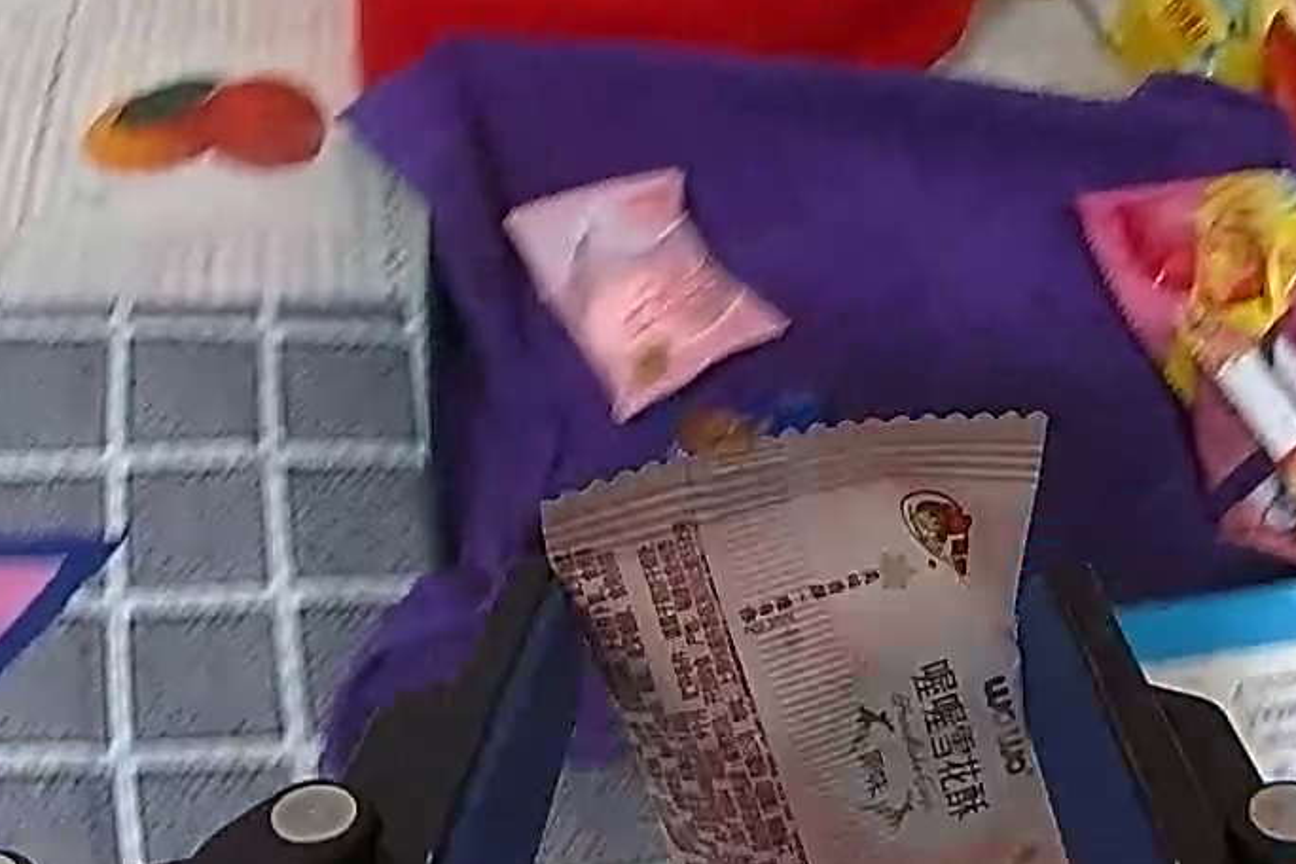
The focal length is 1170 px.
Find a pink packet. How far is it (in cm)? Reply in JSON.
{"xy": [624, 266], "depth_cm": 32.2}
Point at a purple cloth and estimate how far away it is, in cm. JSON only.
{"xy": [897, 215], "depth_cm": 38.7}
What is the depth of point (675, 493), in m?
0.117
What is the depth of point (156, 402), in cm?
26.8
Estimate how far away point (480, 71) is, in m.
0.342
